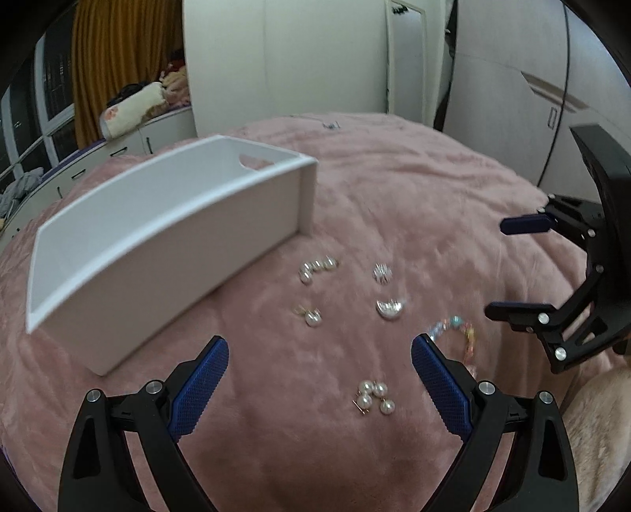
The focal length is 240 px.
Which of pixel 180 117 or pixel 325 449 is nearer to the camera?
pixel 325 449

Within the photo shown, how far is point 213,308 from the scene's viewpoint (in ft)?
0.695

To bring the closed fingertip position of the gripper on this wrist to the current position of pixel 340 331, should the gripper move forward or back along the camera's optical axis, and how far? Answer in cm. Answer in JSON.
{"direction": "forward", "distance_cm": 7.4}

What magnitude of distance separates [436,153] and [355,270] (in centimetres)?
43.3

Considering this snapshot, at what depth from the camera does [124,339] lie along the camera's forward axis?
14.7cm

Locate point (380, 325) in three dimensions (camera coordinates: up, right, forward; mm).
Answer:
(-49, 57, 210)

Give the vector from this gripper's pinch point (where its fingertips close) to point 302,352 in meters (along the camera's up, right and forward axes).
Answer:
(-0.030, -0.012, 0.058)

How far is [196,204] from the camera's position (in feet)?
0.493

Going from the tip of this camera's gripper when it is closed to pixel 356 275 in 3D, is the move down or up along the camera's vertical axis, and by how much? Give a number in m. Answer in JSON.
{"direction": "up", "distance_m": 0.031}

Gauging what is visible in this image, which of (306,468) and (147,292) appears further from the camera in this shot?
(147,292)

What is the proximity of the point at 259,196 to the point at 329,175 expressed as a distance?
219 millimetres

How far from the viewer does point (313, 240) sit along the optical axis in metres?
0.282

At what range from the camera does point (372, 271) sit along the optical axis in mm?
250

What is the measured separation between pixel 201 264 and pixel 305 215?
5.31 inches

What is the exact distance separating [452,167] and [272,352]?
0.497 metres

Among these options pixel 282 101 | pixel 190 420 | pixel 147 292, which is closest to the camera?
pixel 190 420

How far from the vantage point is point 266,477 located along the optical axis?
11.8cm

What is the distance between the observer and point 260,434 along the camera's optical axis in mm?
140

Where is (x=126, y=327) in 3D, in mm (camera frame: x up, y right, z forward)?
(-44, -153, 145)

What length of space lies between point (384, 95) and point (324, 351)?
1.702m

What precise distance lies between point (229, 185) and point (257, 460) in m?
0.205

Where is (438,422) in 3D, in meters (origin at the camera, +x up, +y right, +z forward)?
(-0.121, 0.097, 0.150)

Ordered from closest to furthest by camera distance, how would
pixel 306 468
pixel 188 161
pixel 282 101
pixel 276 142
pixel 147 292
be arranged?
pixel 306 468 → pixel 147 292 → pixel 188 161 → pixel 276 142 → pixel 282 101

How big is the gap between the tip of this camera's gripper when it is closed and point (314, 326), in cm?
7.6

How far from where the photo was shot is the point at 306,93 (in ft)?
3.533

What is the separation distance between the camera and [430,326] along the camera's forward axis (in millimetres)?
209
